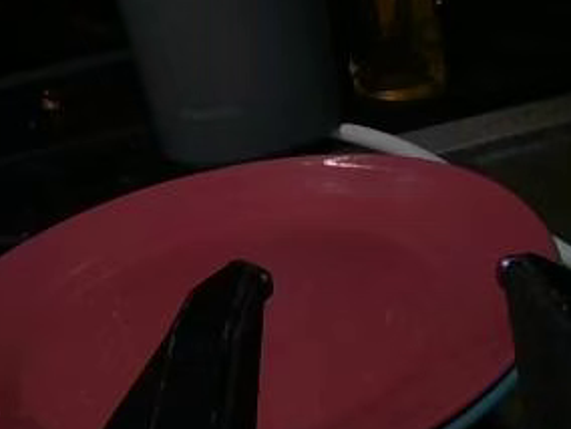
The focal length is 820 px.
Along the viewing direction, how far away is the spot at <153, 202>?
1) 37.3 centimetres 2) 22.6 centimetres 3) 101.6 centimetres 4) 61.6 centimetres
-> 1)
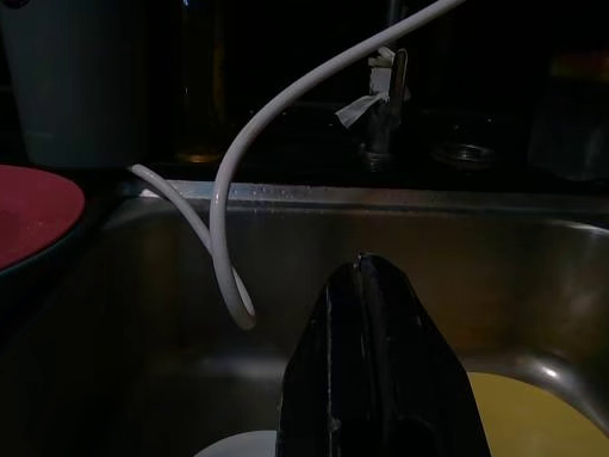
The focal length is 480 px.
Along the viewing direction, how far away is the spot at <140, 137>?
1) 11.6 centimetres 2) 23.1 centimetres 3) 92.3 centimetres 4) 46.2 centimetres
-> 4)
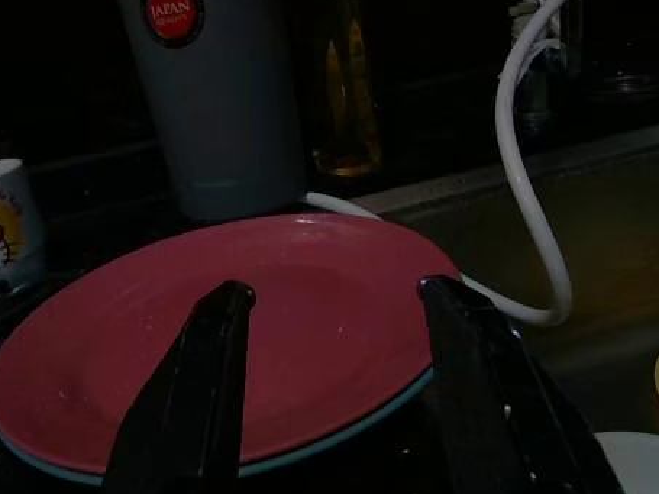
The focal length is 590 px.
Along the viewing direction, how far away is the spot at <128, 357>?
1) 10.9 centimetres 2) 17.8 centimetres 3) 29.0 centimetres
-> 3)
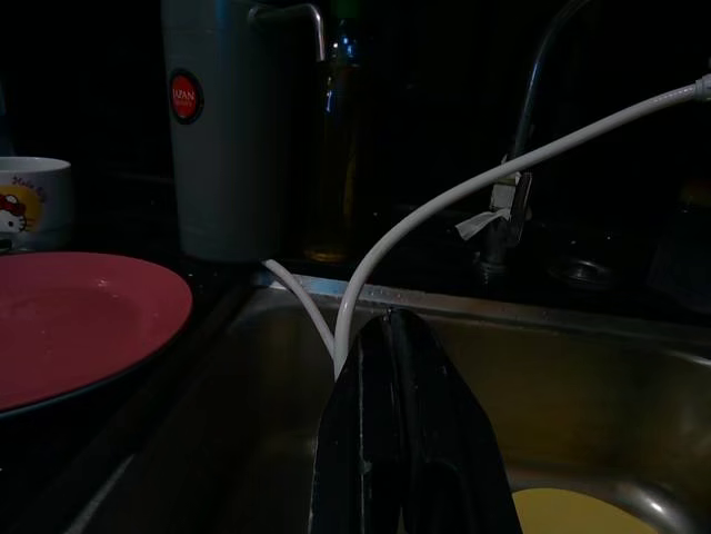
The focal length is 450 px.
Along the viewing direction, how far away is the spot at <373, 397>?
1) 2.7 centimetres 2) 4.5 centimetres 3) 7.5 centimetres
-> 3)
